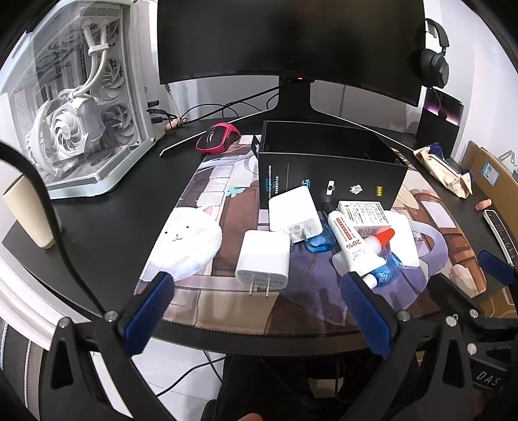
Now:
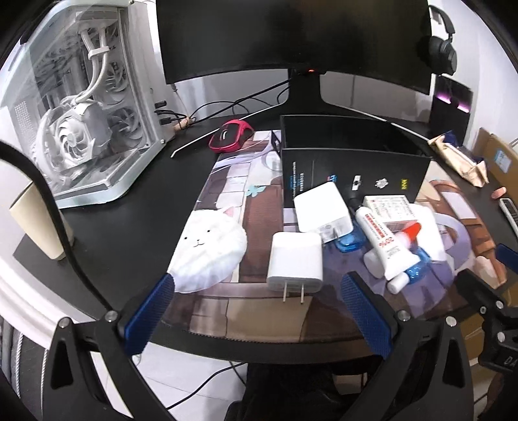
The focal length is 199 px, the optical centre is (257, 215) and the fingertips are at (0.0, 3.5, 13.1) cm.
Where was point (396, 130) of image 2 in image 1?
[378, 139]
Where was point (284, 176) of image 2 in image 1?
[260, 178]
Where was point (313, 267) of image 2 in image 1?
[279, 264]
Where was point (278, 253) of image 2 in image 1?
[248, 249]
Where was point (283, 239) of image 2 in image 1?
[254, 236]
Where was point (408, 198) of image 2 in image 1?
[383, 205]
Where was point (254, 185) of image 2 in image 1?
[235, 186]
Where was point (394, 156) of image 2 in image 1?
[370, 164]
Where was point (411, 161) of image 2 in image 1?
[388, 169]
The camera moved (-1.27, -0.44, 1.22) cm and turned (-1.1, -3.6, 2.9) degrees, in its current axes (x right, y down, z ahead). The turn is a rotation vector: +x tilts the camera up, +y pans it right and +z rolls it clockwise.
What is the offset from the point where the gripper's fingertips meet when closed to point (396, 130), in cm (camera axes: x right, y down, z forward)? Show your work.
In image 1: (378, 139)
Lens distortion: too large to triangulate
Depth by eye ≈ 21.3 cm
Right of the camera ≈ 19.8 cm
Down from the camera ≈ -12.1 cm
Offset = (right, down, depth) - fingertips = (19.8, -12.1, 21.3) - (0.0, 3.5, 13.1) = (19.8, -15.6, 8.2) cm
Would the fingertips close on that exact spot? no
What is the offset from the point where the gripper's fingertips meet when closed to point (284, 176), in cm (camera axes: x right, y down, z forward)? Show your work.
In image 1: (260, 178)
Lens distortion: small
Without the rotation = (260, 178) rotated by (1.1, 3.6, -2.9) degrees = (271, 174)
Shift in x = 271 - 284 = -13 px
Pixels from centre = 271 - 257 = 14 px
Depth = (focal length · move right - pixels from centre · move ahead) / shift = (199 · (-1.27) - 14 · 1.22) / (-13) = (-252.73 - 17.08) / (-13) = -269.81 / (-13) = 20.8 cm
Right of the camera = (x - centre x) · depth / focal length = (284 - 257) · 20.8 / 199 = 2.8 cm
Down from the camera = (y - centre y) · depth / focal length = (176 - 215) · 20.8 / 199 = -4.1 cm
Offset = (right, down, depth) - fingertips = (2.8, -4.1, 20.8) - (0.0, 3.5, 13.1) = (2.8, -7.6, 7.7) cm
Would the fingertips close on that exact spot? no
